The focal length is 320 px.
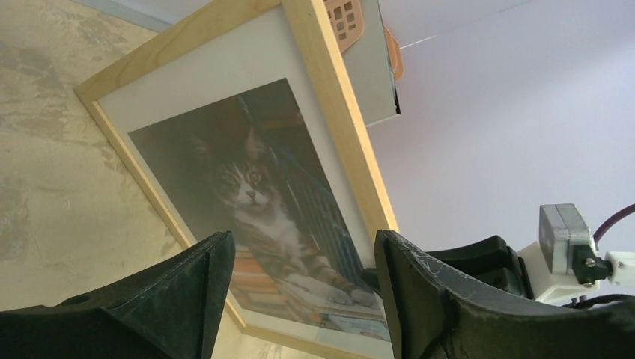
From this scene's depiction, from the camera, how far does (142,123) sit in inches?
13.56

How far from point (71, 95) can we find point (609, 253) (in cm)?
53.4

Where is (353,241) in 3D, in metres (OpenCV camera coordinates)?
(0.028, 0.052, 0.285)

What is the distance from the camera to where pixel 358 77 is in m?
0.55

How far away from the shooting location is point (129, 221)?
1.325 ft

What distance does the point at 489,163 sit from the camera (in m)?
0.79

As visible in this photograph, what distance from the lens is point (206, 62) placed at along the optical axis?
250mm

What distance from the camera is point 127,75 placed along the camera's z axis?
304 mm

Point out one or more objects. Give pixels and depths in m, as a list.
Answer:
- white mat (225, 67): 0.244 m

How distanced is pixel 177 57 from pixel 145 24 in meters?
0.30

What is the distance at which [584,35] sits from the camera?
0.69m

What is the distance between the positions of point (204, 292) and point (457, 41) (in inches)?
34.85

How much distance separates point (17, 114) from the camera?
0.33m

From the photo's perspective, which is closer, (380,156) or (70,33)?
(70,33)

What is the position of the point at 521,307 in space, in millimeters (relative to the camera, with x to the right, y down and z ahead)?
(40, 25, 64)

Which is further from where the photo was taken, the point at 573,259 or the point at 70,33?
the point at 70,33

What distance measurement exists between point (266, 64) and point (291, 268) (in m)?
0.22

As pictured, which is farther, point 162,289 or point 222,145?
point 222,145
